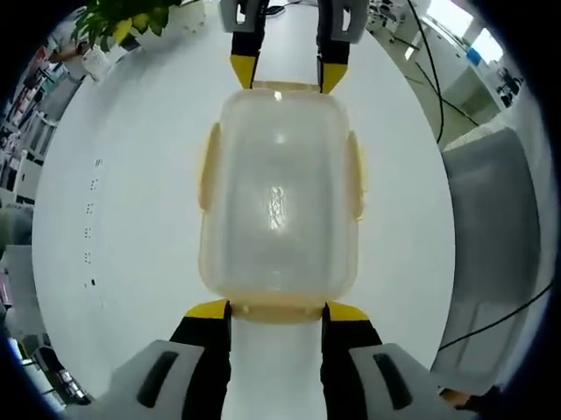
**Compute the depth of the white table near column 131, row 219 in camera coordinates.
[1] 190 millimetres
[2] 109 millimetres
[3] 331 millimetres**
[1]

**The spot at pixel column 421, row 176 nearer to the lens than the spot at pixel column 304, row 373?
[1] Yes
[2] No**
[2]

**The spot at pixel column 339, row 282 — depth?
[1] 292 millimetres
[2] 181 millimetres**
[2]

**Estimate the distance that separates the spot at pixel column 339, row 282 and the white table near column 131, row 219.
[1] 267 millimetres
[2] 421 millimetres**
[1]

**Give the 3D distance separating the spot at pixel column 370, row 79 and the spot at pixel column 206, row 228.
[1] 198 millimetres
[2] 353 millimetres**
[2]

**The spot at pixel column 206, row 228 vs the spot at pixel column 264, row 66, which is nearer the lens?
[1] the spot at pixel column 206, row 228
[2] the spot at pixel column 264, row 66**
[1]

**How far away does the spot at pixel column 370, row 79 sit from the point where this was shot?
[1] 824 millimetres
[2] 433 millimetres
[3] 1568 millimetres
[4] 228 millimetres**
[4]

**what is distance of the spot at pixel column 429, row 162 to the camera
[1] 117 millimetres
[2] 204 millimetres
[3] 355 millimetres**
[2]

